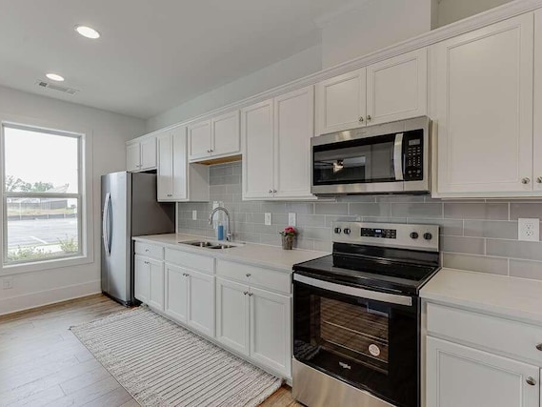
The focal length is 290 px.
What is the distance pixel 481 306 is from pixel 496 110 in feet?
3.27

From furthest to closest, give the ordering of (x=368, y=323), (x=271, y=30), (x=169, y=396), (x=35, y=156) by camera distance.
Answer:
1. (x=35, y=156)
2. (x=271, y=30)
3. (x=169, y=396)
4. (x=368, y=323)

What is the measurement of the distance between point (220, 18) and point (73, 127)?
2975mm

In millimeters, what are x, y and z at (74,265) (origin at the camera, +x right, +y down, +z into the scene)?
(-2770, 873, 4047)

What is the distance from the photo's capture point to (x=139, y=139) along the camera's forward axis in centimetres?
423

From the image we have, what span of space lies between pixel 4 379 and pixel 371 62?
3564mm

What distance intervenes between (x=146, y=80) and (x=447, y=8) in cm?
294

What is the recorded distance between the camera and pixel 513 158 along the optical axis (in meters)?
1.52

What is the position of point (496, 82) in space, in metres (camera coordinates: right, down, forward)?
(1.17, -0.63, 1.56)

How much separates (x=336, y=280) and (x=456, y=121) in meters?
1.13

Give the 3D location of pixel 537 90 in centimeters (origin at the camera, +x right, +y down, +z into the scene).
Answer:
(128, -55, 145)

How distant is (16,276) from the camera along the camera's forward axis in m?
3.56

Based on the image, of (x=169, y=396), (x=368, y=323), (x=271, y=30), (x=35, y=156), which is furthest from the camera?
(x=35, y=156)

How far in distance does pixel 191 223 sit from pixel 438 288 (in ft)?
10.3

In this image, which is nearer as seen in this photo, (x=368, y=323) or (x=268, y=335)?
(x=368, y=323)

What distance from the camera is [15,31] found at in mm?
2340

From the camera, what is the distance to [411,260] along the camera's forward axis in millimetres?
2022

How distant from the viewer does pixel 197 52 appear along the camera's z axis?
276 cm

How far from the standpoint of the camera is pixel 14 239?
362 centimetres

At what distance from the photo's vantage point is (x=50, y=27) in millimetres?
2292

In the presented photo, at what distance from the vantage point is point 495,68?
5.11ft

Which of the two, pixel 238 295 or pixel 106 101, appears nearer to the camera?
pixel 238 295

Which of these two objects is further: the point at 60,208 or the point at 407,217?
the point at 60,208
